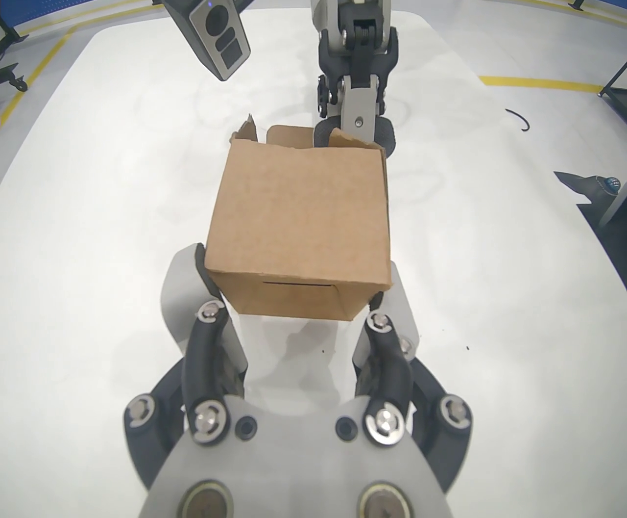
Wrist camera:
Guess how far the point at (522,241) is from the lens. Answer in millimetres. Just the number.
193
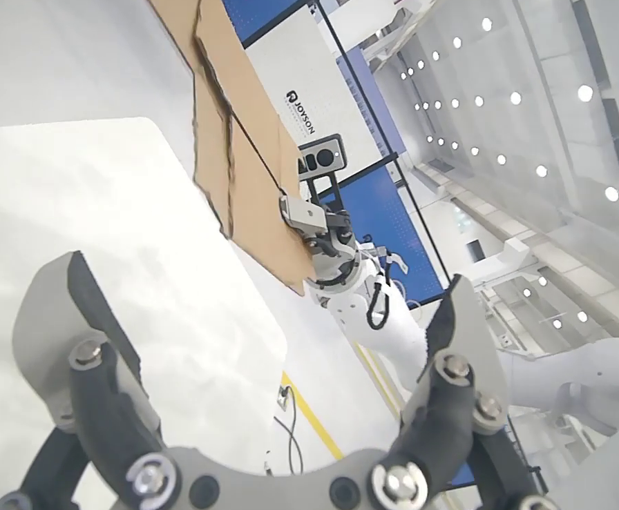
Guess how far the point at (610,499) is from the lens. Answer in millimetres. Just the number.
329
